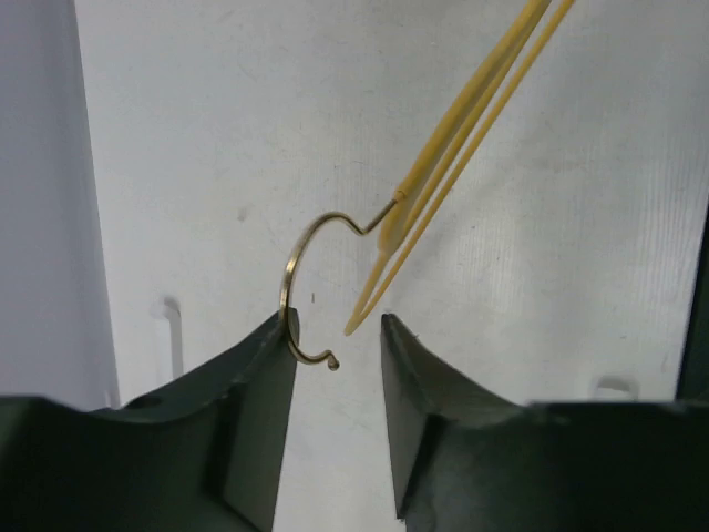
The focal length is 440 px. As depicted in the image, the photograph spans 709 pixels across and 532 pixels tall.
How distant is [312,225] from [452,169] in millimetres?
156

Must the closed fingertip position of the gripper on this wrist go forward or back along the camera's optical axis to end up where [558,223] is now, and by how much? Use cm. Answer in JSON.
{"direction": "forward", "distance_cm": 22.2}

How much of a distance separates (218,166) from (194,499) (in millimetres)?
495

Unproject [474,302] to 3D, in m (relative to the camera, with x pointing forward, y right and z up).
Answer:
(0.416, 0.117, -0.030)

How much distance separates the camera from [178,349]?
593 mm

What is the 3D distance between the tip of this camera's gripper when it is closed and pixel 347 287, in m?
0.32

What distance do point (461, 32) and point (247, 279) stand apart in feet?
1.14

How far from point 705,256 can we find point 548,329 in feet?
0.42

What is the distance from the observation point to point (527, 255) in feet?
1.27

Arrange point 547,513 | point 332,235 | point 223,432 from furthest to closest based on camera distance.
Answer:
point 332,235 > point 223,432 > point 547,513

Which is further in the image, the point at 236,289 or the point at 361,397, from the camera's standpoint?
the point at 236,289

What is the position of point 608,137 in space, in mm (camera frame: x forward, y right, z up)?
(344, 205, 106)

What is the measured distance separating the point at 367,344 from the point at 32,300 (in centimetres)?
47.4

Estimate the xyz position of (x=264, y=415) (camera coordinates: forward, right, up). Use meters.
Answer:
(0.101, -0.021, -0.034)

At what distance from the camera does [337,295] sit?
0.48m

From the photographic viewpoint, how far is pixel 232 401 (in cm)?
7.6

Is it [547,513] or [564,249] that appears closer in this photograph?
[547,513]

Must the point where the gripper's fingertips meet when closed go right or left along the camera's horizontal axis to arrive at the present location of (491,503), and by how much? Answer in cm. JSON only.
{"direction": "right", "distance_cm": 1.9}

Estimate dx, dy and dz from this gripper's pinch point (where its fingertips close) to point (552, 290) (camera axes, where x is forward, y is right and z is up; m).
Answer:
(0.235, 0.182, 0.000)

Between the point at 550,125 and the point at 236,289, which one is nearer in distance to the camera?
the point at 550,125

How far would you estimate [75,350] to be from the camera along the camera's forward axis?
2.165ft

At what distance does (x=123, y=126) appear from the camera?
0.57 metres

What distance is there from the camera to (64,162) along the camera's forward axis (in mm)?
611

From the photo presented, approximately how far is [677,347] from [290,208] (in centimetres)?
38.2

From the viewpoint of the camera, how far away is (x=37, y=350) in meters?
0.61

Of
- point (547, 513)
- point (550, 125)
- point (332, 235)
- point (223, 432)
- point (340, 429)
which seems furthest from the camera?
point (340, 429)

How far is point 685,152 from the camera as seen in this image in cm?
32.5
